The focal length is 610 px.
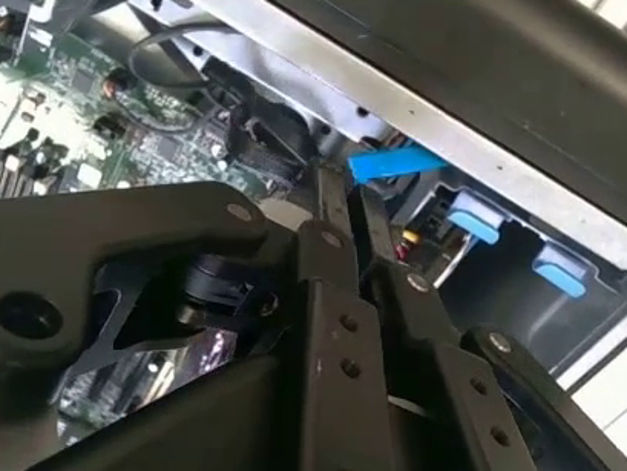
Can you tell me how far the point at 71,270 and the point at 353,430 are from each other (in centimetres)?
4.1

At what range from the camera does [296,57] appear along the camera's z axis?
160 mm

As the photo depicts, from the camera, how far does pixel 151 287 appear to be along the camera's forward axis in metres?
0.10

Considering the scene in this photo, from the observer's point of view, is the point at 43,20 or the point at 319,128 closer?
the point at 43,20

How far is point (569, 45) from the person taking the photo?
14.7cm

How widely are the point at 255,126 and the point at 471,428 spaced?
0.871 ft

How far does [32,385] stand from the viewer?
0.07m

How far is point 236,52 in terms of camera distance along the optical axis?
235 mm

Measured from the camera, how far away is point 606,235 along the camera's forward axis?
0.17m

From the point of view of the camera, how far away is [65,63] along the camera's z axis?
0.34 metres

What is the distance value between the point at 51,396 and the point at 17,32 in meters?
0.32

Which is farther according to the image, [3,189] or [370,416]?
[3,189]

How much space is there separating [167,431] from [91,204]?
39 mm

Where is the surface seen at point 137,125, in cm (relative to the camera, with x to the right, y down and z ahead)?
(-10.1, -6.3, 34.7)

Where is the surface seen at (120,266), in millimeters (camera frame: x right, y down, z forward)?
(-29, 5, 90)

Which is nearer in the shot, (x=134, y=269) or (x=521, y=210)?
(x=134, y=269)

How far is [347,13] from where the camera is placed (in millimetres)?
151

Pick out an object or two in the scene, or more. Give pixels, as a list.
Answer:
- light blue flat wire [400,163]
